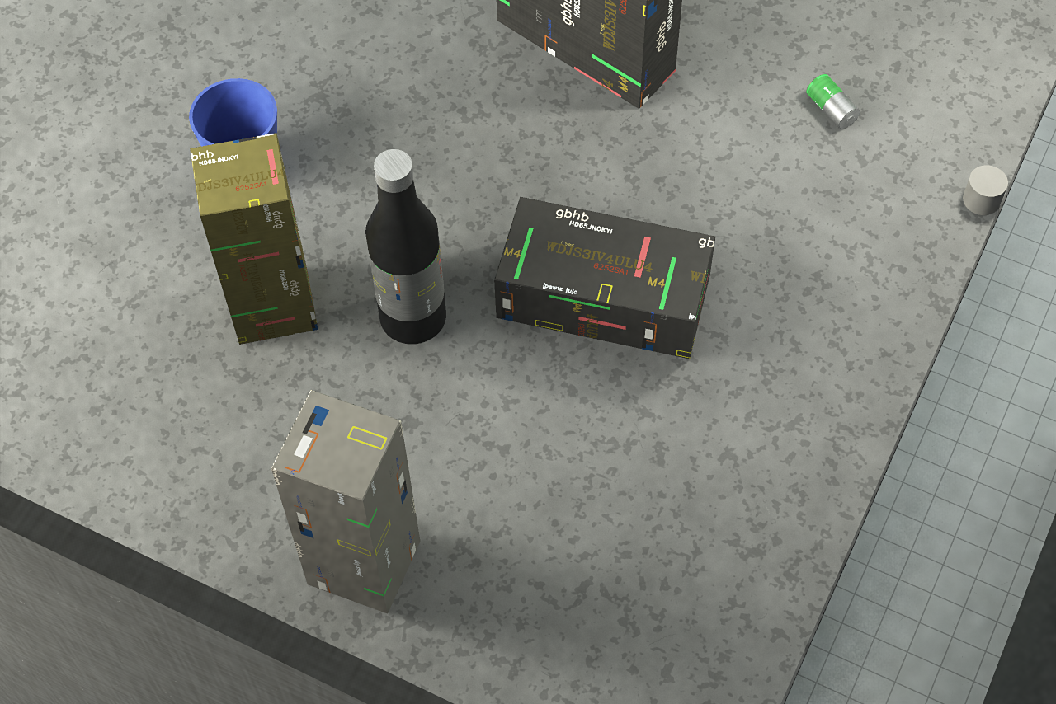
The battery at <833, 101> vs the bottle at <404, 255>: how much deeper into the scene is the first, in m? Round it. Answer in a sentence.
Along the depth axis, the battery at <833, 101> lies beyond the bottle at <404, 255> by 0.2 m.
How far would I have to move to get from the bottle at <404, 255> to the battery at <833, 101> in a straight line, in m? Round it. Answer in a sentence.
The segment joining the bottle at <404, 255> and the battery at <833, 101> has a length of 0.5 m.
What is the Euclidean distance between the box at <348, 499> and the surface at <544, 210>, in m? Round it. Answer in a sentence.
The distance of the box at <348, 499> from the surface at <544, 210> is about 0.4 m.
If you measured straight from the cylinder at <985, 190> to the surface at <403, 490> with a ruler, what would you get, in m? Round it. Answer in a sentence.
Measured in 3D, the distance from the cylinder at <985, 190> to the surface at <403, 490> is 0.6 m.
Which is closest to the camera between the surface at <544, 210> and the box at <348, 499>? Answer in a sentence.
Of the surface at <544, 210> and the box at <348, 499>, the lower depth value goes to the box at <348, 499>.
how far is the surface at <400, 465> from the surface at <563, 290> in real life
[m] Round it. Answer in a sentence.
distance from the surface at <563, 290> to the surface at <400, 465> is roughly 0.3 m
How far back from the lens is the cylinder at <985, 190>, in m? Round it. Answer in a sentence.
From the viewpoint of this photo, the cylinder at <985, 190> is 1.6 m away.
